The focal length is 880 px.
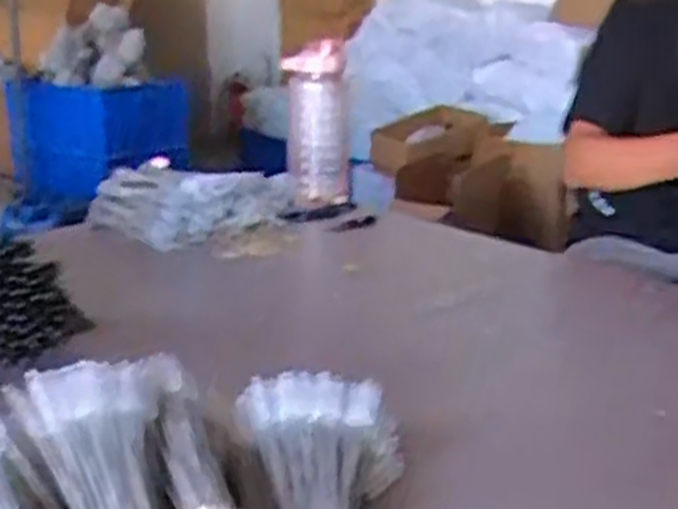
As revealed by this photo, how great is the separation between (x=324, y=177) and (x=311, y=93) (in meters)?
0.151

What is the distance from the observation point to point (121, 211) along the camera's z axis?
1.397 meters

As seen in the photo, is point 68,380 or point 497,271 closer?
point 68,380

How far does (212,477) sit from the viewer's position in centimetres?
60.1

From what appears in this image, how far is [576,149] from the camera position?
1.415 meters

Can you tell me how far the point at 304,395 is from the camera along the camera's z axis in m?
0.723

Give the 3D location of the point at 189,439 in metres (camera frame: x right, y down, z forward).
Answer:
(-0.109, 0.135, 0.645)

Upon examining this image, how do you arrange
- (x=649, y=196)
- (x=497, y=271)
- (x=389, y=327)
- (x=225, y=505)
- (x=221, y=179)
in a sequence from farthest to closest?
(x=649, y=196)
(x=221, y=179)
(x=497, y=271)
(x=389, y=327)
(x=225, y=505)

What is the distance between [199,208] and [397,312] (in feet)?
1.331

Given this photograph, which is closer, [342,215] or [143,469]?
[143,469]

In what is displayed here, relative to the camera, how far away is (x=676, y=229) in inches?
63.21

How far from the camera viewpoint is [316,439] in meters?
0.681

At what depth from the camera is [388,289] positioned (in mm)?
1178

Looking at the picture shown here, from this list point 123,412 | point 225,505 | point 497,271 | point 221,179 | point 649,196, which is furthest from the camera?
point 649,196

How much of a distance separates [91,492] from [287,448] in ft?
0.534

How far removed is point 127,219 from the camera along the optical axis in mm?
1381

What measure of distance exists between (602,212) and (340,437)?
1.103 metres

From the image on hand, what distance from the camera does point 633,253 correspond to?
1.517m

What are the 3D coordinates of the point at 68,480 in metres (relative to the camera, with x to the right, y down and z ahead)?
(-0.180, 0.150, 0.580)

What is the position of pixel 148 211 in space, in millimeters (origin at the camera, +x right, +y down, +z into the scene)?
(-295, -67, 1360)

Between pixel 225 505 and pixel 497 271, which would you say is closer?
pixel 225 505

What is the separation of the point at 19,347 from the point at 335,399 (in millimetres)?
360

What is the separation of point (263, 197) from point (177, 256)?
0.213m
